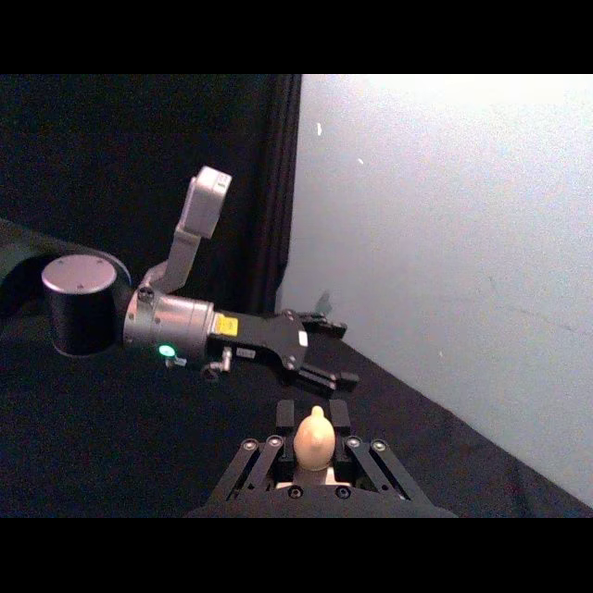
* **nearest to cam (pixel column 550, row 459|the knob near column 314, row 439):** the knob near column 314, row 439
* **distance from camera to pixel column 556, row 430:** 42 cm
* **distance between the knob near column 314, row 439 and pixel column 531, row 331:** 43 cm
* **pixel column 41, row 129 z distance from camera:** 73 cm
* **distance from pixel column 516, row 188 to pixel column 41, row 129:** 86 cm
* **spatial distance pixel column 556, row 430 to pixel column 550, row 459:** 4 cm
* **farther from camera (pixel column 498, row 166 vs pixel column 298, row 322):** pixel column 498, row 166
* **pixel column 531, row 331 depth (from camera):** 45 cm
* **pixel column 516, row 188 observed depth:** 46 cm
